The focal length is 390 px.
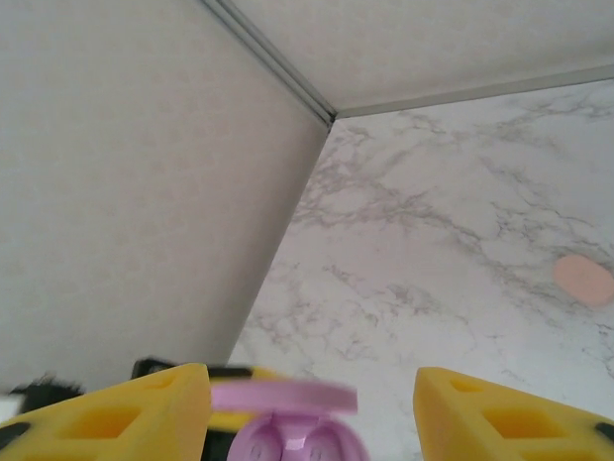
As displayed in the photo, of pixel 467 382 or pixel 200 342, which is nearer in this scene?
pixel 467 382

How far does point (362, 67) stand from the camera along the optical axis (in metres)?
0.721

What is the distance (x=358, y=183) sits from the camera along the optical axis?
0.720 m

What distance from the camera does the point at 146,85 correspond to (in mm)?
647

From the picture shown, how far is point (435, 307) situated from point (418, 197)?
0.183m

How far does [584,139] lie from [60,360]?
0.800m

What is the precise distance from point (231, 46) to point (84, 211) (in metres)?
0.405

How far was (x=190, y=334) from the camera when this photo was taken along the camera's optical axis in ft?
2.466

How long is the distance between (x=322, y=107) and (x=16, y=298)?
673 millimetres

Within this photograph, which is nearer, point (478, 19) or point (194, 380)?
point (194, 380)

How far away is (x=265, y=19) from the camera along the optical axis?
70.8 cm

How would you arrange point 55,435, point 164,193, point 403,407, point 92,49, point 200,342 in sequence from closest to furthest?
point 55,435
point 403,407
point 92,49
point 164,193
point 200,342

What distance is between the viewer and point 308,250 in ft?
2.388

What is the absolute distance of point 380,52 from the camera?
664mm

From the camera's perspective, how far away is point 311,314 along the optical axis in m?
0.651

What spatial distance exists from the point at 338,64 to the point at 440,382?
752 mm

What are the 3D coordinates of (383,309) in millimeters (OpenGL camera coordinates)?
(111, -114, -562)

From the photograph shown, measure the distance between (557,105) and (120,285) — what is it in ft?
2.333

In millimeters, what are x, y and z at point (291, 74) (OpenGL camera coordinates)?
(-32, 326, -820)

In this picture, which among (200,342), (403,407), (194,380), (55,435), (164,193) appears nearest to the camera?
(55,435)

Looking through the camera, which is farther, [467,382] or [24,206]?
[24,206]

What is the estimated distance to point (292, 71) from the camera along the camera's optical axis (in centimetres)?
81.6

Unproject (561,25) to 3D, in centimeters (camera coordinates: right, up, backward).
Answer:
(32.3, 26.1, -49.2)
